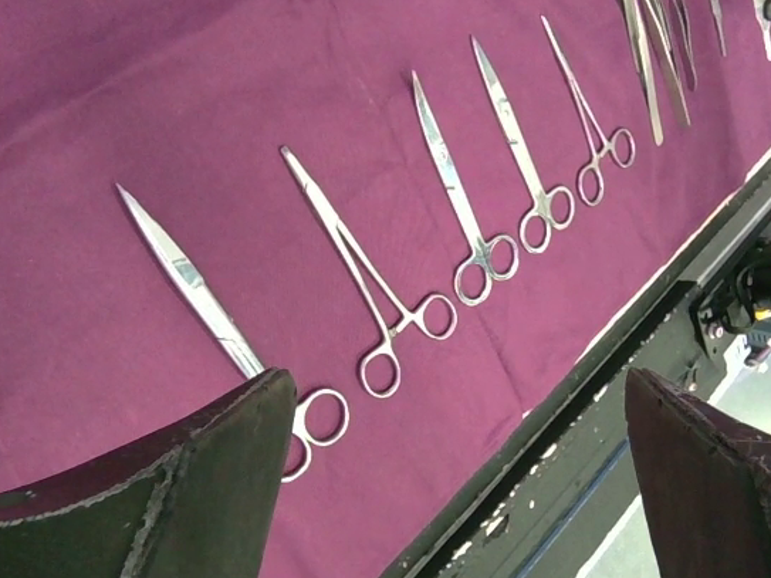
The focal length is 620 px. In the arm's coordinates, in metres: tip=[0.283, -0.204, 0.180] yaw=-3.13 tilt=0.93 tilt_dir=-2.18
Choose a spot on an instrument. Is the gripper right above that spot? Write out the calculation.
Instrument: pixel (173, 259)
Going straight down, the gripper lands at: (233, 299)
Error right in the picture ≈ -0.025 m
Error up in the picture ≈ 0.019 m
Picture right, in the arm's axes = (cos(yaw), sin(yaw)) = (cos(-3.13), sin(-3.13)) = (-1.000, -0.012)
Picture up, in the arm's axes = (-sin(yaw), cos(yaw)) = (0.012, -1.000)
Move = error right × picture right + error up × picture up = -0.025 × (-1.000, -0.012) + 0.019 × (0.012, -1.000) = (0.025, -0.019) m
Target = tip + move = (0.283, -0.204) + (0.025, -0.019) = (0.308, -0.223) m
Distance to move = √(0.025² + (-0.019)²) = 0.031 m
Lined up (within 0.02 m)? 0.031 ≥ 0.02, so no
